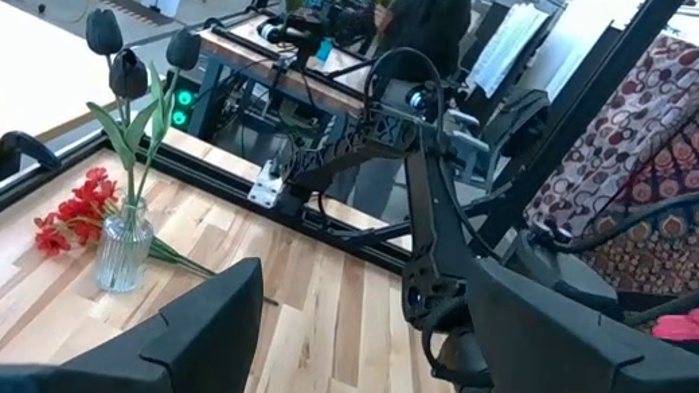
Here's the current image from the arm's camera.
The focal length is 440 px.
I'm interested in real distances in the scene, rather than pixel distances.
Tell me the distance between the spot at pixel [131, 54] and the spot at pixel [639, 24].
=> 67.3cm
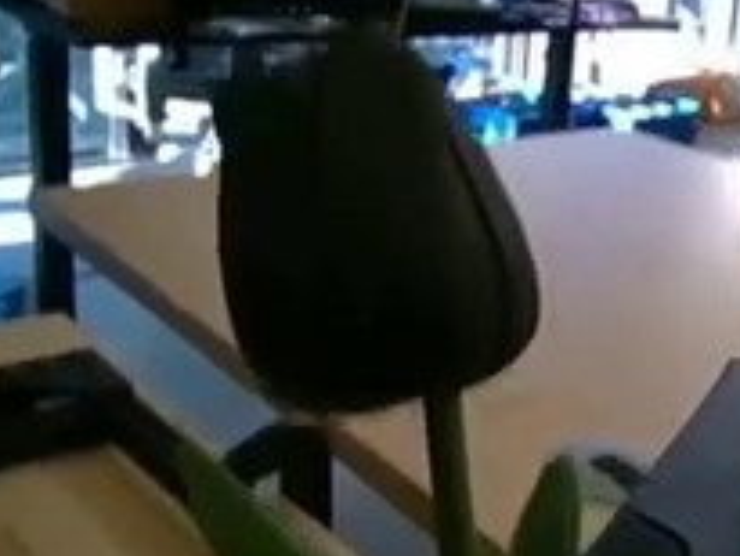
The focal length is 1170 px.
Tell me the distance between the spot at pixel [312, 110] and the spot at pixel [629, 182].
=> 124.3cm
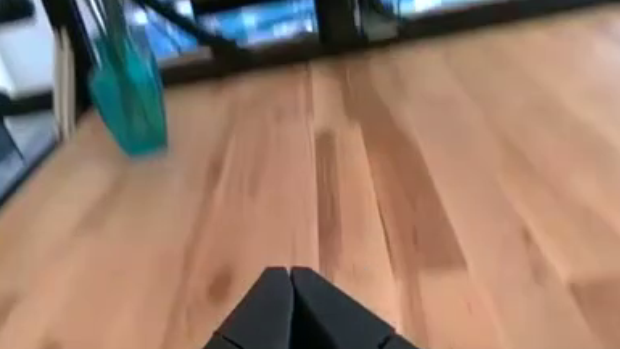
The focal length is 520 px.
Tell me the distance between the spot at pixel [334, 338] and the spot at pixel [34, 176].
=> 56.8cm
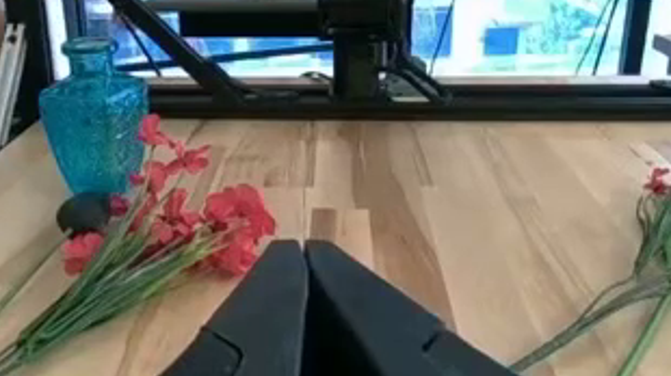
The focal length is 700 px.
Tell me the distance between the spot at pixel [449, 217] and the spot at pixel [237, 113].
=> 30.4cm
